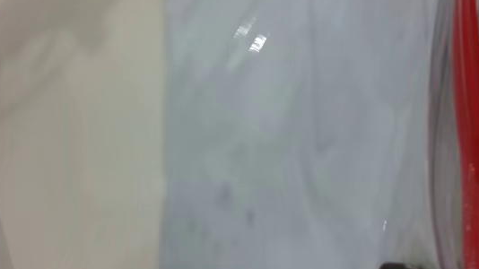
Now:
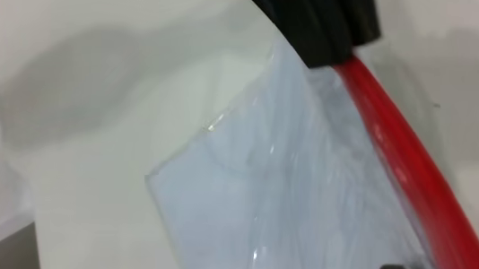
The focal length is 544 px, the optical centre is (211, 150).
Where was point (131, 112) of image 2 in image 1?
[68, 73]
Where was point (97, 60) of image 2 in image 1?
[31, 38]
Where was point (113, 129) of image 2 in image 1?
[55, 97]
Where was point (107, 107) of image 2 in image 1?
[46, 78]
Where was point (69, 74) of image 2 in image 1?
[10, 64]
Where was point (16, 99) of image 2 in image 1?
out of view
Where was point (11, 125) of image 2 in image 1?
out of view
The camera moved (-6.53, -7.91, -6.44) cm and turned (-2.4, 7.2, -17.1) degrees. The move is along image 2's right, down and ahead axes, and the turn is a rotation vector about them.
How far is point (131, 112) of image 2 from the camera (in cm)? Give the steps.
Match in image 1: (68, 73)
Lens distortion: small
Corrected for the turn = (68, 73) rotated by (2.4, -7.2, 17.1) degrees = (26, -5)
Parallax in y = -5 - 112 = -117 px
Pixels from centre = -5 - 150 = -155 px
Depth = (focal length * move down - pixels from centre * move ahead) / parallax = (544 * (-7.91) - (-155) * (-6.44)) / (-117) = (-4303.04 - 998.2) / (-117) = -5301.24 / (-117) = 45.3 cm
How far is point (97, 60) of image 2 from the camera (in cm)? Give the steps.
Match in image 1: (31, 38)
Lens distortion: small
Corrected for the turn = (31, 38) rotated by (2.4, -7.2, 17.1) degrees = (-2, -53)
Parallax in y = -53 - 60 = -113 px
Pixels from centre = -53 - 150 = -203 px
Depth = (focal length * move down - pixels from centre * move ahead) / parallax = (544 * (-7.91) - (-203) * (-6.44)) / (-113) = (-4303.04 - 1307.32) / (-113) = -5610.36 / (-113) = 49.6 cm
